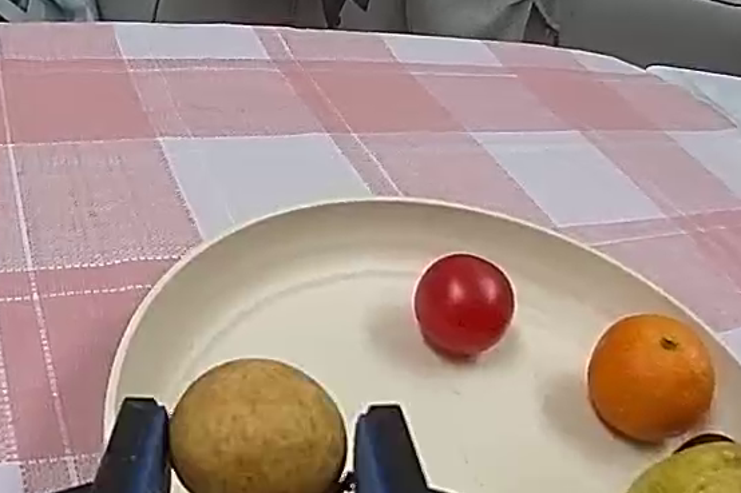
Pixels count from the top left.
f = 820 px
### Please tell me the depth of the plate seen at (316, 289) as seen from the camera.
10.0 in.

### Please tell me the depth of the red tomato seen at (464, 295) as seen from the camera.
9.2 in.

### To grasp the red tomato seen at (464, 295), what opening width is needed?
I'd estimate 1.2 in.

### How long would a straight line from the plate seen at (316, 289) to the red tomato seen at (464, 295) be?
Roughly 1.8 in.

